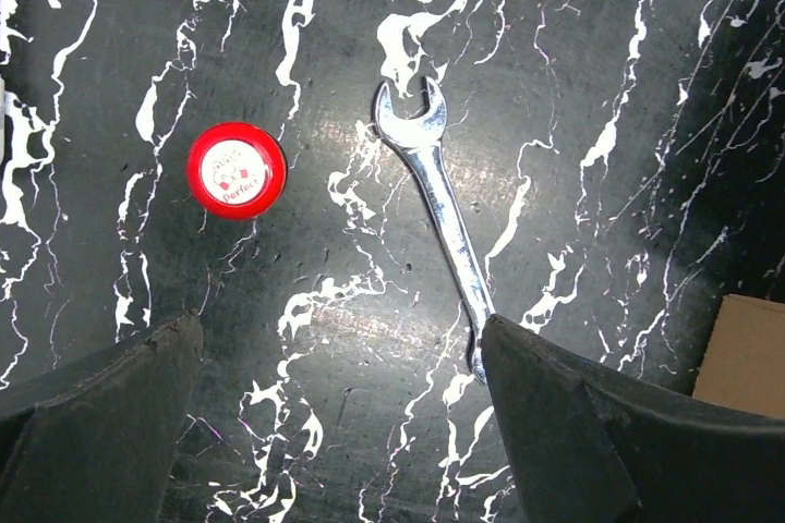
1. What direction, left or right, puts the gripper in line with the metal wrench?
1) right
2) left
1) right
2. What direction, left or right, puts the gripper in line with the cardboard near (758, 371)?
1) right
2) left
1) right
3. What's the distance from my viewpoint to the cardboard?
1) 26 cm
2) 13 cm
1) 26 cm
